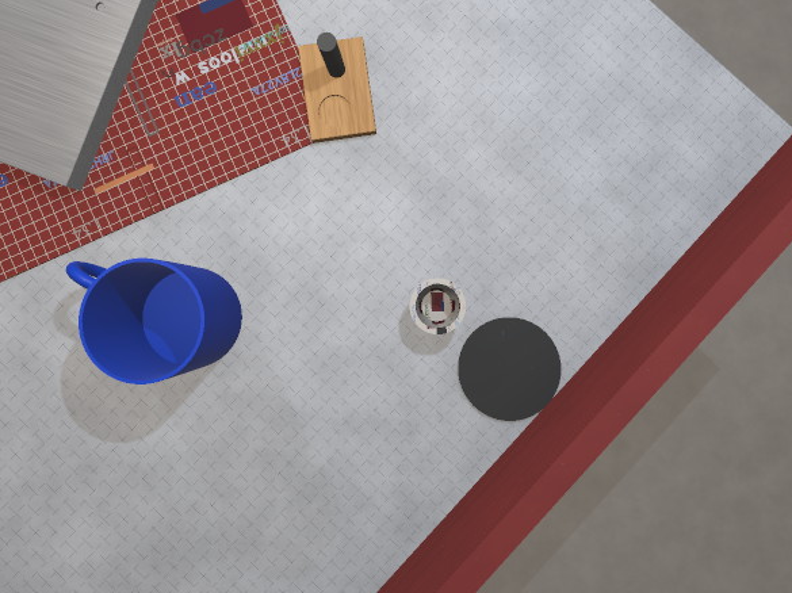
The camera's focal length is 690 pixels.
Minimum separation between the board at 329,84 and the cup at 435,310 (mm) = 142
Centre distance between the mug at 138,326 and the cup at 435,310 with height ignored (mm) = 219
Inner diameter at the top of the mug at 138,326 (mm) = 87
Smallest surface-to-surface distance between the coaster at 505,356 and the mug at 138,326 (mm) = 196
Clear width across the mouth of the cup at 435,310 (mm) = 37
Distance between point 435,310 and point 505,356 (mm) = 74
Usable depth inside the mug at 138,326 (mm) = 106
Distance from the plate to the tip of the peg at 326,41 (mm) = 65
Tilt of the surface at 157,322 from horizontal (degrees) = 0
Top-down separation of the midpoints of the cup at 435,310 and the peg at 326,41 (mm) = 229
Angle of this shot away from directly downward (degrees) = 2
